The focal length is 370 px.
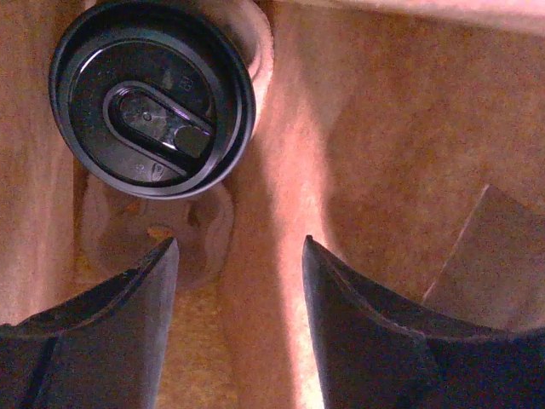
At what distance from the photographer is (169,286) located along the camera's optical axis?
12.8 centimetres

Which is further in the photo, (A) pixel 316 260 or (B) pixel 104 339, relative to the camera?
(A) pixel 316 260

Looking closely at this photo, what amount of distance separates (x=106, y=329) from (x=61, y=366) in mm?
18

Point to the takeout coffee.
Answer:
[153,97]

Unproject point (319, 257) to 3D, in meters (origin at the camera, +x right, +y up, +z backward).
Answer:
(0.015, -0.017, -0.122)

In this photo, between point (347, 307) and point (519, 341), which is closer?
point (519, 341)

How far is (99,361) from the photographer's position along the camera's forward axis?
0.217 ft

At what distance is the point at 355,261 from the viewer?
140mm

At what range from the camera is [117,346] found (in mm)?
76

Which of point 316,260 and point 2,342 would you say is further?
point 316,260

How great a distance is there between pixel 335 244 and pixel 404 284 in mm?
38

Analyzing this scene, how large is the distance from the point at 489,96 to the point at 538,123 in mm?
15

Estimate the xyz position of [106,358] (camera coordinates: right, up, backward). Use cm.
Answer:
(-3.3, -3.0, -6.9)

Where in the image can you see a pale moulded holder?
(160, 231)

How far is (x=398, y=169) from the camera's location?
0.124 meters

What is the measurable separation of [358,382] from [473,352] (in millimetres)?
42

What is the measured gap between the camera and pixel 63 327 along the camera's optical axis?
63mm

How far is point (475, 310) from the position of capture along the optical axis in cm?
9.5

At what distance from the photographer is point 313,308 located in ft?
0.415
